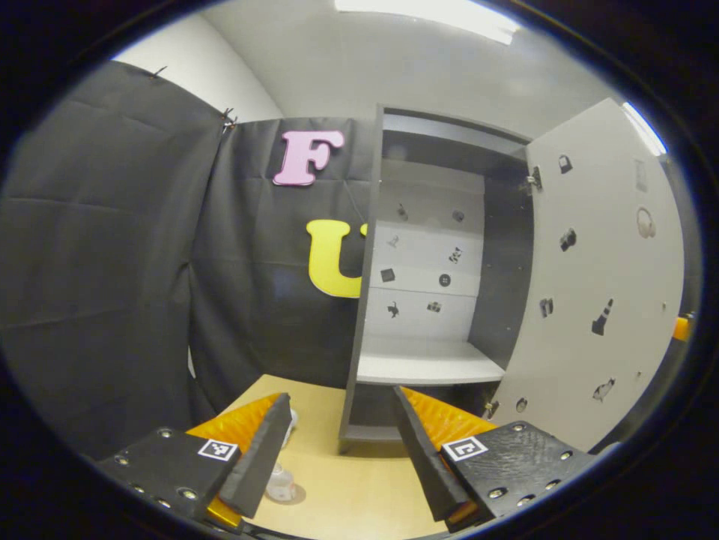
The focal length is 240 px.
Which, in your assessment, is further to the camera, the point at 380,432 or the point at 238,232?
the point at 238,232

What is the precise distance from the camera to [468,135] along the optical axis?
409 mm

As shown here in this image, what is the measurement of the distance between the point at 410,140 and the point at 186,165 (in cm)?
92.7

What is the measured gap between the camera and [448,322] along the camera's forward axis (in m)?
0.72

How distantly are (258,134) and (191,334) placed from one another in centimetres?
114.3

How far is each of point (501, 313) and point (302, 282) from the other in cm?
69.0

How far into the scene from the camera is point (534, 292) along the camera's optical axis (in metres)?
0.41

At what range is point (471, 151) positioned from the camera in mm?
461

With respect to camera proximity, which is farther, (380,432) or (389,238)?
(389,238)

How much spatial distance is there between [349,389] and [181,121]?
4.171ft

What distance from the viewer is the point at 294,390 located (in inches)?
32.25

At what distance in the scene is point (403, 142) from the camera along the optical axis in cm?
49.5

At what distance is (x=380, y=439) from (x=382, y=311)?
0.43m

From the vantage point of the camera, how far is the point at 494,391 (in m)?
0.45

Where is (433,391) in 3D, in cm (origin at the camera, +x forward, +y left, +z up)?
(68.9, -26.0, -46.6)

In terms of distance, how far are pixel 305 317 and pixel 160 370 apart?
675 mm

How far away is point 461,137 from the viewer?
0.41 metres

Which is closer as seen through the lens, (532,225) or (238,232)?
(532,225)

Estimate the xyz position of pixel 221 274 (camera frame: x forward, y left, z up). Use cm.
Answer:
(88.3, 57.8, -2.2)

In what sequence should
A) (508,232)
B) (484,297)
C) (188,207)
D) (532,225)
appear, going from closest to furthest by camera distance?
(532,225)
(508,232)
(484,297)
(188,207)

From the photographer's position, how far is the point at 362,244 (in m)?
0.89

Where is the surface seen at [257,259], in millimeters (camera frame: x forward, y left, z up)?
(891, 407, 50)

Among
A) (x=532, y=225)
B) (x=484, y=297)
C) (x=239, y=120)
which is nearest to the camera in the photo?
(x=532, y=225)
